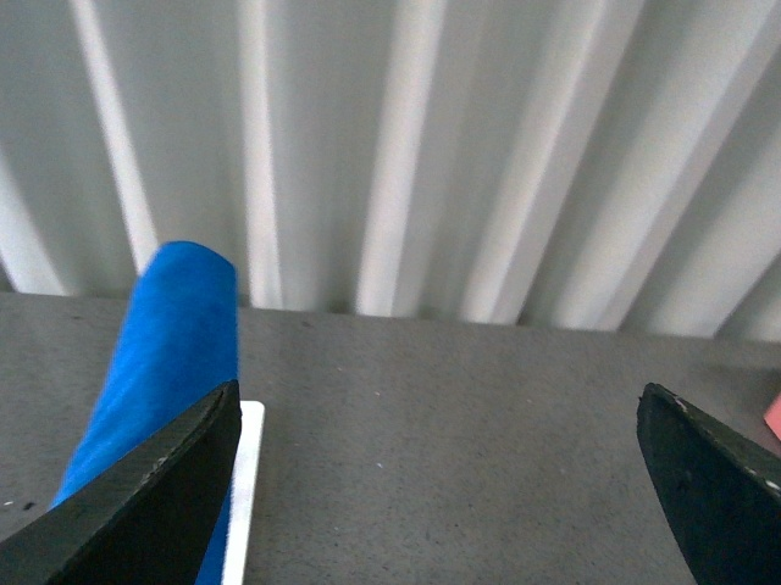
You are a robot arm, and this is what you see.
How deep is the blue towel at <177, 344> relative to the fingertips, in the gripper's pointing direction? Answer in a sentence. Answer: In the pointing direction, the distance still to close between the jaws and the blue towel at <177, 344> is 203 mm.
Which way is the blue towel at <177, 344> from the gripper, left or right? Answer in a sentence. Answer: With respect to the fingers, the blue towel at <177, 344> is located on the left.
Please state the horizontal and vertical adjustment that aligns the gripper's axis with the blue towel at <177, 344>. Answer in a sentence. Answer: In gripper coordinates, pointing the fingers straight at the blue towel at <177, 344> calls for a shift of 158 mm to the left and 128 mm down.
